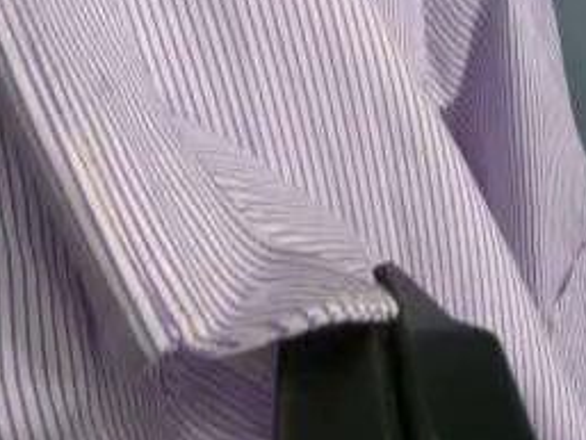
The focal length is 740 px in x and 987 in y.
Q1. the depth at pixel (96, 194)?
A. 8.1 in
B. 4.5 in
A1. B. 4.5 in

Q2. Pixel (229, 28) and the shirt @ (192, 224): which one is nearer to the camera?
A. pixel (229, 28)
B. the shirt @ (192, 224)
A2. B. the shirt @ (192, 224)

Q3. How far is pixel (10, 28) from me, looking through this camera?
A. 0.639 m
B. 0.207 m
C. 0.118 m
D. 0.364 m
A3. C. 0.118 m

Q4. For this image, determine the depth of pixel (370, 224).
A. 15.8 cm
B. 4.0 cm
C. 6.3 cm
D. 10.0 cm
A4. A. 15.8 cm

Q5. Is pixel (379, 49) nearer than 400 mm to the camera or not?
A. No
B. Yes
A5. B. Yes

